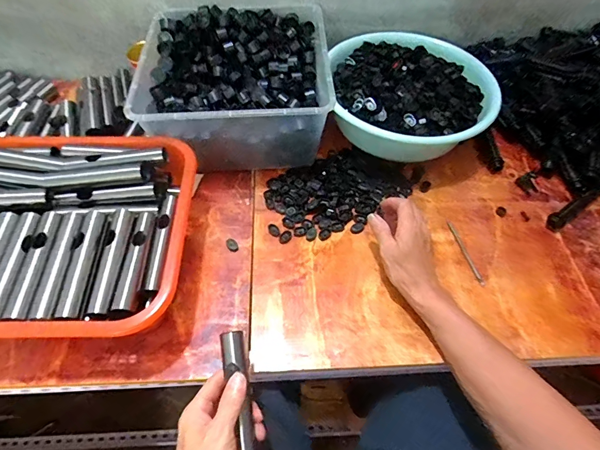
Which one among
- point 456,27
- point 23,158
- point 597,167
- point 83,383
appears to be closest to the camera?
point 83,383

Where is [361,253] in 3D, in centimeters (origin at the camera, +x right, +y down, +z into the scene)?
(9.2, 4.3, 57.7)

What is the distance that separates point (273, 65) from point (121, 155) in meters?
0.296

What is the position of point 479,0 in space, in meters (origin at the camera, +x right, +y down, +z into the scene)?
(0.333, -0.417, 0.715)

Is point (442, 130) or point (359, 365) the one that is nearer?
point (359, 365)

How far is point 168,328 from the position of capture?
0.511 m

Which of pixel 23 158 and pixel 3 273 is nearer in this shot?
pixel 3 273

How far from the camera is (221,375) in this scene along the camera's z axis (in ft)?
1.364

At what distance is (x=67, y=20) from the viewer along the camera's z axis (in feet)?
2.305

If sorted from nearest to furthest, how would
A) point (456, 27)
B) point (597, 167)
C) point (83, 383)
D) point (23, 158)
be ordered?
1. point (83, 383)
2. point (23, 158)
3. point (597, 167)
4. point (456, 27)

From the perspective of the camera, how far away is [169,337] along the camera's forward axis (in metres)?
0.504

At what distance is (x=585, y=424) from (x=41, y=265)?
0.607 meters

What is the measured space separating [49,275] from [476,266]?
0.557 metres

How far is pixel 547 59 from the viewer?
69.1 cm

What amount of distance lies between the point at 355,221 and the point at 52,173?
43.5 centimetres

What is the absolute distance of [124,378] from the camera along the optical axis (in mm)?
474

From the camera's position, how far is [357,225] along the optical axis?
0.595 m

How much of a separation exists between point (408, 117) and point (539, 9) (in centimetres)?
54.0

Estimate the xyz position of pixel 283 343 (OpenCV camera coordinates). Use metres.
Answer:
(-0.022, 0.156, 0.507)

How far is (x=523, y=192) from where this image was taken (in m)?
0.635

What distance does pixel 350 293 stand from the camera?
0.538 meters

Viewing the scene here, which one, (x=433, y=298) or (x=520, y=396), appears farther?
(x=433, y=298)

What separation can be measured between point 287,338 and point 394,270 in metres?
0.166
